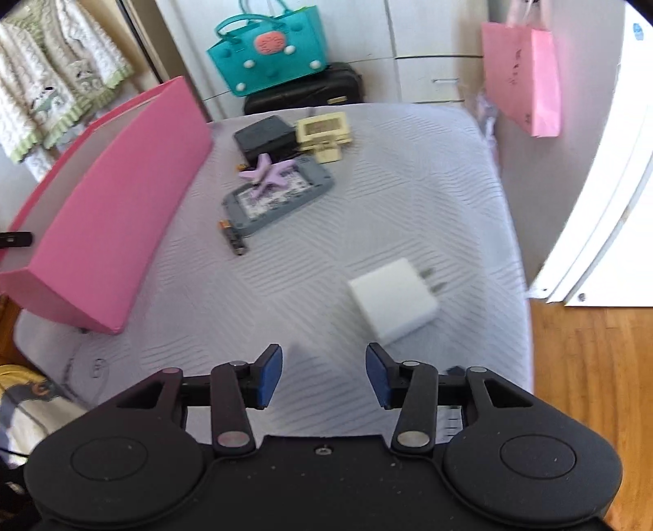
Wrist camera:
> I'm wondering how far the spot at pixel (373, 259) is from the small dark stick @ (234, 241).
Best guess: 11.4 centimetres.
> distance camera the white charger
The white charger sits about 17.1 centimetres away.
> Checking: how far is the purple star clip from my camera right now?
Maybe 26.6 centimetres.
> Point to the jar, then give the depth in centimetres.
I can't spot any jar.
